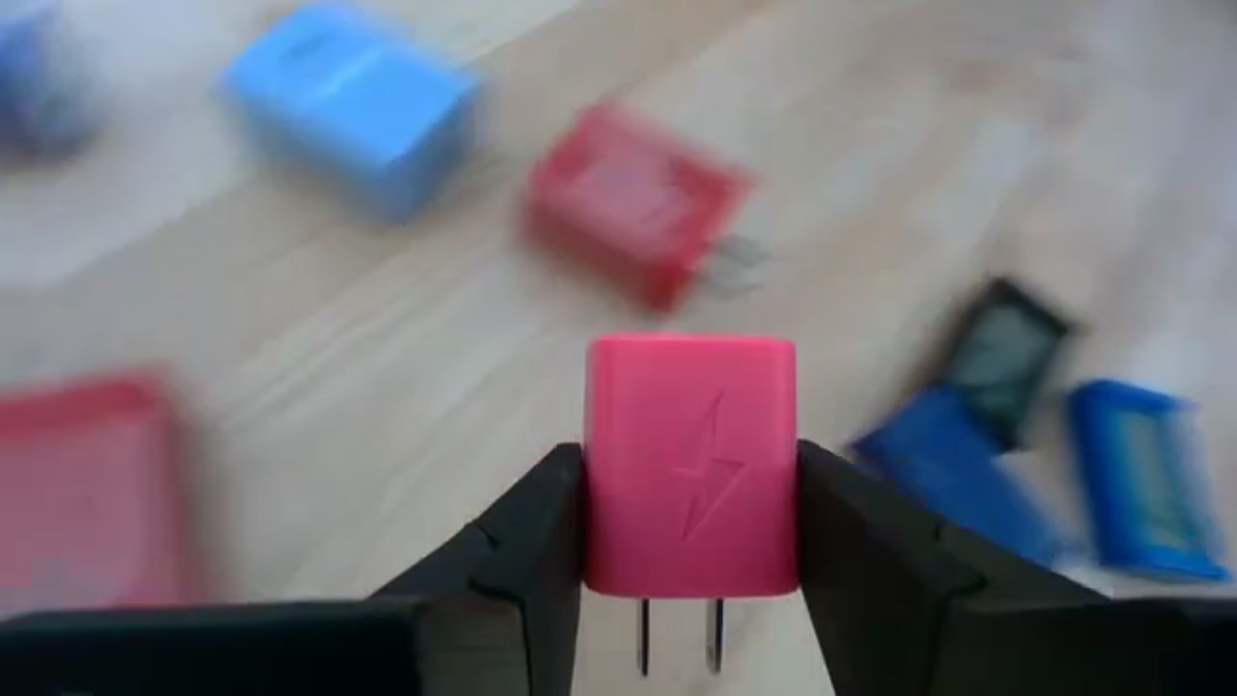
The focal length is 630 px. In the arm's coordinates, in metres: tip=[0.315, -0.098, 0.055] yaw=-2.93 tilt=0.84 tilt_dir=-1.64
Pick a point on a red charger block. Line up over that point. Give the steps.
Red charger block: pixel (690, 464)
Spot straight below the gripper: (681, 463)
Offset right in the picture ~ -0.006 m
Offset up in the picture ~ -0.006 m
Picture right, in the arm's axes = (cos(yaw), sin(yaw)) = (cos(-2.93), sin(-2.93)) = (-0.978, -0.210)
Picture up, in the arm's axes = (-sin(yaw), cos(yaw)) = (0.210, -0.978)
Move = offset right * picture right + offset up * picture up = -0.006 * (-0.978, -0.210) + (-0.006) * (0.210, -0.978) = (0.005, 0.007) m
Target = tip + move = (0.315, -0.098) + (0.005, 0.007) = (0.320, -0.091) m
Length of the move = sqrt(0.005**2 + 0.007**2) = 0.009 m
Lined up before moving (within 0.02 m)? 0.009 < 0.02, so yes
